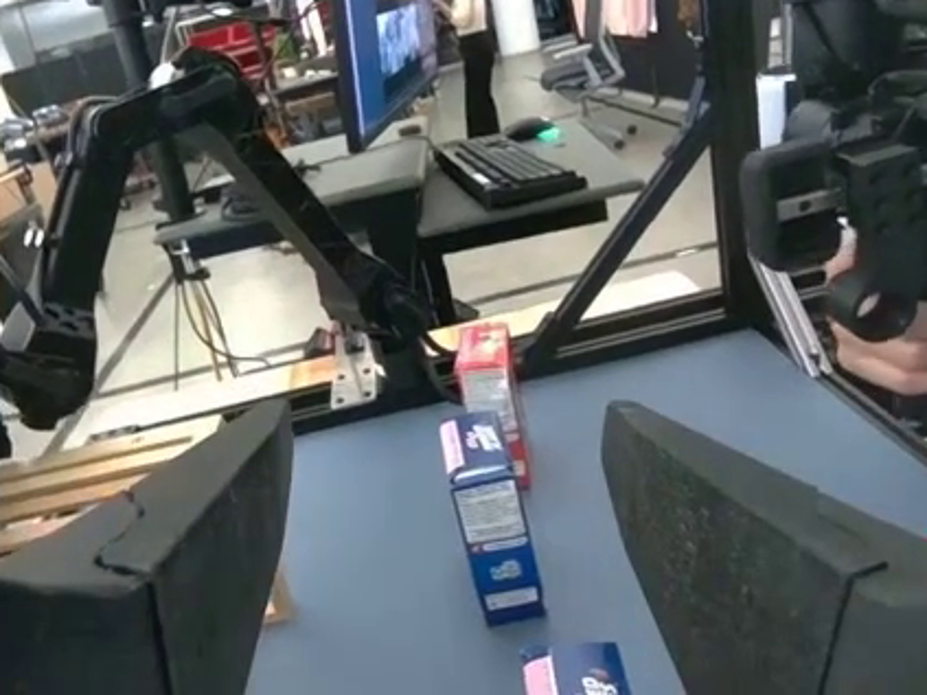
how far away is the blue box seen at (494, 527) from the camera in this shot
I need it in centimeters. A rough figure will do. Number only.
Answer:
44
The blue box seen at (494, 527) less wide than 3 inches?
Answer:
yes
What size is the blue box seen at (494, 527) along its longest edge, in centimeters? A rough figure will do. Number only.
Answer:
14
